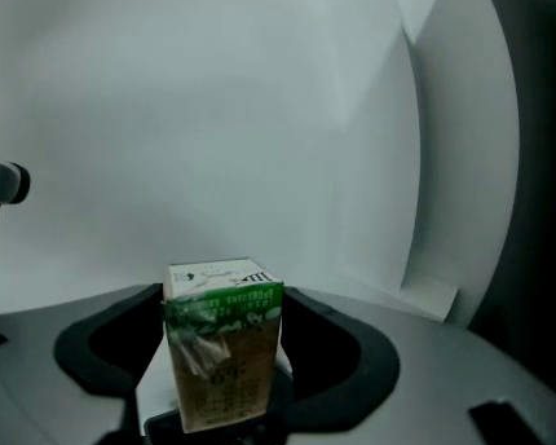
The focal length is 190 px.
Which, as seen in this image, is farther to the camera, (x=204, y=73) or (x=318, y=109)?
(x=318, y=109)

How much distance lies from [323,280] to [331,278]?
0.027m

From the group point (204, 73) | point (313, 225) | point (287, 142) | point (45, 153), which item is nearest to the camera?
point (45, 153)

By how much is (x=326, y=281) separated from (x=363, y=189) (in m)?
0.229

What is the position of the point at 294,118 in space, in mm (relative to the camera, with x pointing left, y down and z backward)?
(-34, -176, -313)

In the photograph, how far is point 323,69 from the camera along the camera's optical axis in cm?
33.1

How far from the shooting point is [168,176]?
22.0 centimetres

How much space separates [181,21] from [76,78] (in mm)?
160

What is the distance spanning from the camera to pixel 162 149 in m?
0.204

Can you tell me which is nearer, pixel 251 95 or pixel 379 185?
pixel 251 95

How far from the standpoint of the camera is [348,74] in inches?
12.68

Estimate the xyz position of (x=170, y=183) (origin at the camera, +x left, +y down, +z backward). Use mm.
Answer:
(139, -50, -224)

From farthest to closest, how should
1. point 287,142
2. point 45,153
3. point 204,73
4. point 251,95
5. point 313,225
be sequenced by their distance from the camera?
1. point 313,225
2. point 287,142
3. point 251,95
4. point 204,73
5. point 45,153

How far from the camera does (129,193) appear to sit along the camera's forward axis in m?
0.196

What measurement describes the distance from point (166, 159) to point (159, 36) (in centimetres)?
16.8

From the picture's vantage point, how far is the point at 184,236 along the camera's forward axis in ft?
0.836

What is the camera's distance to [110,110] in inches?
5.84

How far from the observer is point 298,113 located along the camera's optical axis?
0.316m

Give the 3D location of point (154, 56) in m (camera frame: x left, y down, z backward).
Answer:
(0.141, -0.205, -0.155)

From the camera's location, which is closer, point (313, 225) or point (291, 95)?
point (291, 95)

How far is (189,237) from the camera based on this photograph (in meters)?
0.260

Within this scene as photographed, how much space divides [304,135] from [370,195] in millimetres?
176

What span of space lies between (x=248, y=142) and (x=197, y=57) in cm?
14.3
